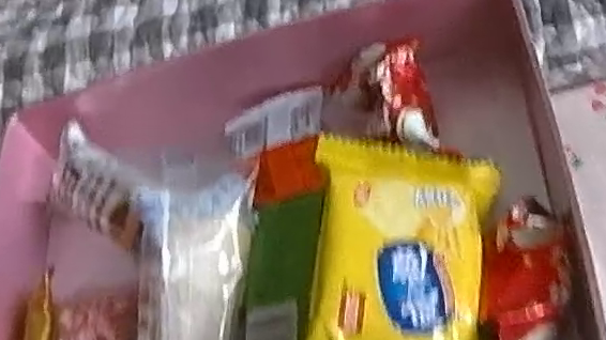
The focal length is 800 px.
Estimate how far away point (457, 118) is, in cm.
34.1
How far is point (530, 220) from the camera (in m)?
0.273
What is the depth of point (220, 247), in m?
0.286
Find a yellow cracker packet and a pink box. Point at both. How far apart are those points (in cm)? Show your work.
Yellow cracker packet: at (396, 292), depth ≈ 25.0 cm
Pink box: at (480, 60), depth ≈ 35.0 cm
Offset across the image ≈ 11.0 cm
Depth offset = 35.0 - 25.0 = 10.0 cm
Straight-line distance = √(offset across the image² + depth offset²) = √(11.0² + 10.0²) = 14.9 cm
